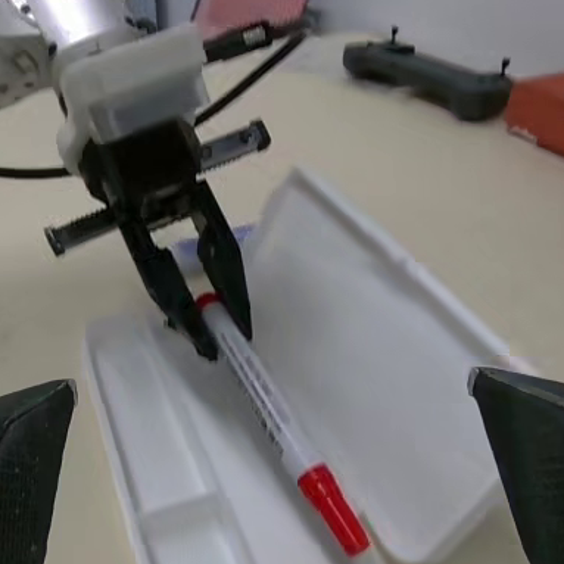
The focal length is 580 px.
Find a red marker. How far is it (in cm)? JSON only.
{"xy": [304, 464], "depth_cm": 23.0}
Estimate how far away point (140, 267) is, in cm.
27.8
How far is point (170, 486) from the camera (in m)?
0.265
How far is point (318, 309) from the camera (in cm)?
28.0
